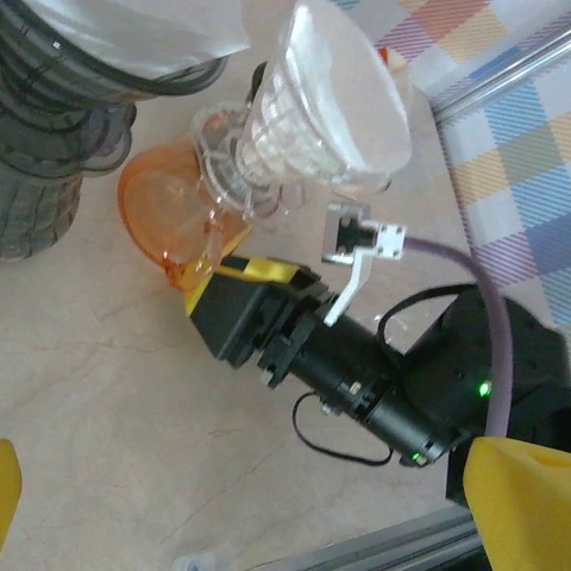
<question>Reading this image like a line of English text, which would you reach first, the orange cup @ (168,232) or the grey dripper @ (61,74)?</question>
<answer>the grey dripper</answer>
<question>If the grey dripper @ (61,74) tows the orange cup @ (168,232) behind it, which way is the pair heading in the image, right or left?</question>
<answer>left</answer>
